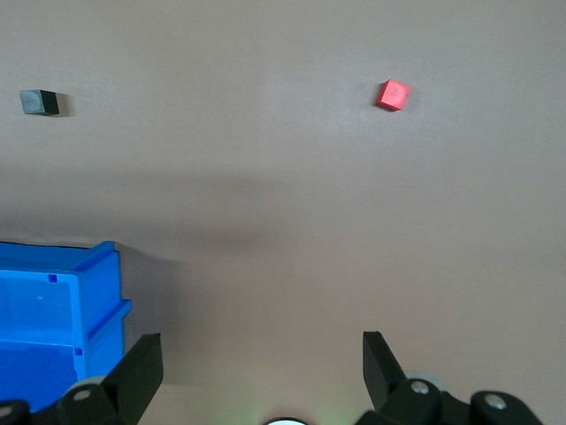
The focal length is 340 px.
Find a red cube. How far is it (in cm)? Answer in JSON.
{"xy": [393, 95], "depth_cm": 52.1}
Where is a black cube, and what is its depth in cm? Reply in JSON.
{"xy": [38, 102], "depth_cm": 52.9}
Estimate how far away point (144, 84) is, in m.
0.561
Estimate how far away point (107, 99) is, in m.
0.569
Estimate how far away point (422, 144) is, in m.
0.561
